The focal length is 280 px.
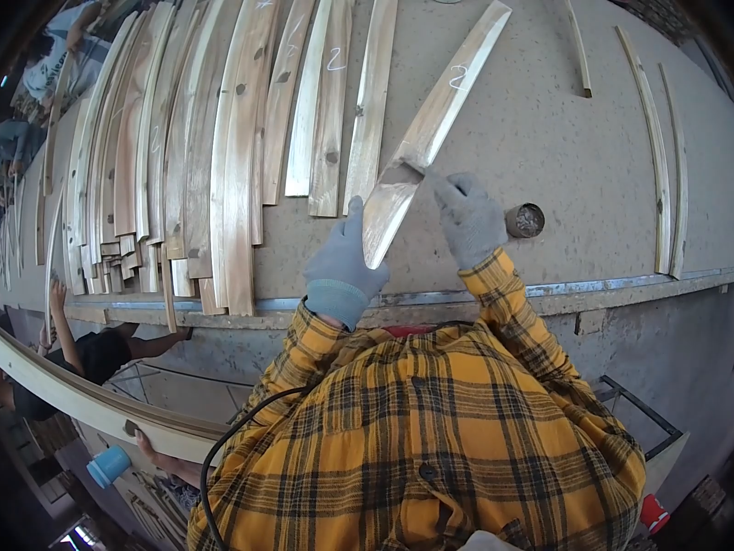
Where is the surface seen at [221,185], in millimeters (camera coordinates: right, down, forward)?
(-261, -162, 439)

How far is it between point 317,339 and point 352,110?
39.9 cm

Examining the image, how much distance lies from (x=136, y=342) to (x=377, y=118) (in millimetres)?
1520

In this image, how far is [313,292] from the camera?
0.304 meters

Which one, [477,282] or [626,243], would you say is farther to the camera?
[626,243]

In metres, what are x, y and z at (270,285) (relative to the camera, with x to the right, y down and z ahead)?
(-0.180, 0.019, 0.504)

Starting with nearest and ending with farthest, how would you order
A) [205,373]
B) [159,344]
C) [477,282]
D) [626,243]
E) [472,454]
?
[472,454] < [477,282] < [626,243] < [159,344] < [205,373]

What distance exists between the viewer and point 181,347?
4.877 ft

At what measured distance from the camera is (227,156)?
432 millimetres

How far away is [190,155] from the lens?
1.370 feet

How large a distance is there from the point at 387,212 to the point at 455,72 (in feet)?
0.882

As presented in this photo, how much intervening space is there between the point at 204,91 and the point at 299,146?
0.247 m

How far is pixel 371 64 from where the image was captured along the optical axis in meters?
0.413

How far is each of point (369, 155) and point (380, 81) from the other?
151 millimetres

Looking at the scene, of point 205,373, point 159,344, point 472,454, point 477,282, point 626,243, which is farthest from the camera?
point 205,373

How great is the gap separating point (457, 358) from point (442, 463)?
0.099 meters

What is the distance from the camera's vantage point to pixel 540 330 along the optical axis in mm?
311

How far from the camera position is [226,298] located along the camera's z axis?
47.1 cm

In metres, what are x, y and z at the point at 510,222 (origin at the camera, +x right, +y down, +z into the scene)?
(0.235, -0.087, 0.413)

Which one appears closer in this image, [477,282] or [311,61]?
[477,282]

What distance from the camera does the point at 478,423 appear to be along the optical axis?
0.585 feet

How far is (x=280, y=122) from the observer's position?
0.454 metres
